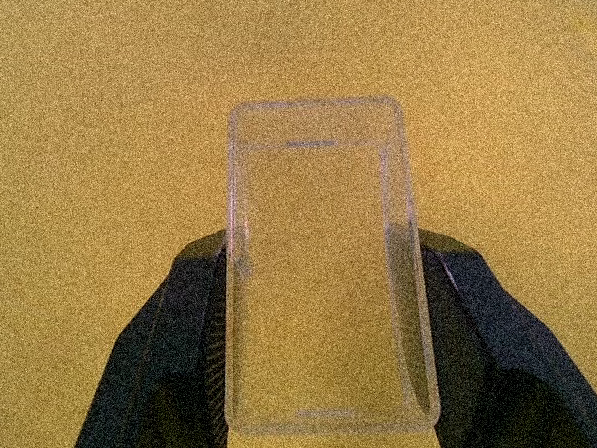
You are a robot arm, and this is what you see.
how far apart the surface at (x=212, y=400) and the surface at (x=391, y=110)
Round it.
3 inches
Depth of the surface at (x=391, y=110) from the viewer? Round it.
4 inches
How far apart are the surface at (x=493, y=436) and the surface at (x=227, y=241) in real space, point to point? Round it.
2 inches
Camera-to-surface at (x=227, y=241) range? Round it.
3 inches
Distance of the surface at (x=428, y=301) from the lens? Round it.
3 inches
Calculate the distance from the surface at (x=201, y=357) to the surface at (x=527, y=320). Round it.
2 inches
